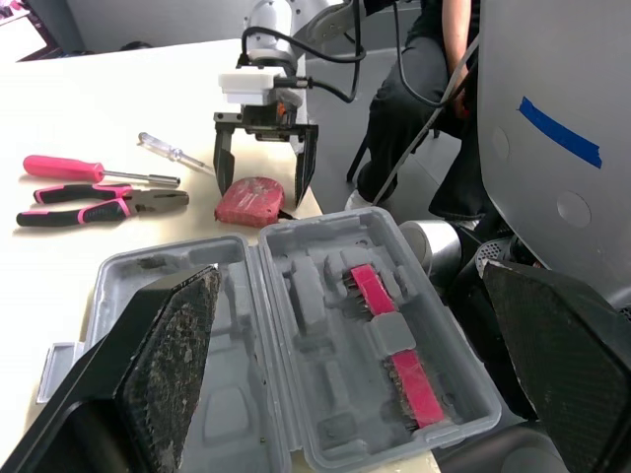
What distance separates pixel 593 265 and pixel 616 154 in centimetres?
6.8

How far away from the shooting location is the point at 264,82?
293 millimetres

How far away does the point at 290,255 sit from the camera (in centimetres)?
32.1

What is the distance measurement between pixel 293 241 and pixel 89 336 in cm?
16.4

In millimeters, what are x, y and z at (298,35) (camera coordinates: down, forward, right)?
(-189, 359, -18)

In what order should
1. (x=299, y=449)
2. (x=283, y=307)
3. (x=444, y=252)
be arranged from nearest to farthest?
(x=299, y=449) → (x=283, y=307) → (x=444, y=252)

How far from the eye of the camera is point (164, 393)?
0.07 metres

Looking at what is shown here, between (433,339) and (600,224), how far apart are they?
0.407 feet

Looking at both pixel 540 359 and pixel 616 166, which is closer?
pixel 540 359

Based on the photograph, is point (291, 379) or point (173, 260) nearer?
point (291, 379)

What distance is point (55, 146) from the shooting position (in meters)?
0.43

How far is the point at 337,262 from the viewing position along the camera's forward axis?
30.8 centimetres

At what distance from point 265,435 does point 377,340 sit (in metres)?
0.09

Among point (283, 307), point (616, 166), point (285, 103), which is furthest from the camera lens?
point (285, 103)

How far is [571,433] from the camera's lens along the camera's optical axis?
0.227 feet

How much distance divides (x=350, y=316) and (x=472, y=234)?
0.709ft

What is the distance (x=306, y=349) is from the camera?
25.8 cm

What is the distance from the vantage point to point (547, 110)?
0.627 ft

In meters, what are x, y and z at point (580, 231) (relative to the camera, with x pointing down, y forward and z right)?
(-0.004, 0.204, 0.139)

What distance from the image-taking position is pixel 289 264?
31.1cm

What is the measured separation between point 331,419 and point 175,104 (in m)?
0.44

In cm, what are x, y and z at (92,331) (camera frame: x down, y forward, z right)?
(6.2, 25.9, -15.1)

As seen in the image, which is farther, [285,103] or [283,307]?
[285,103]
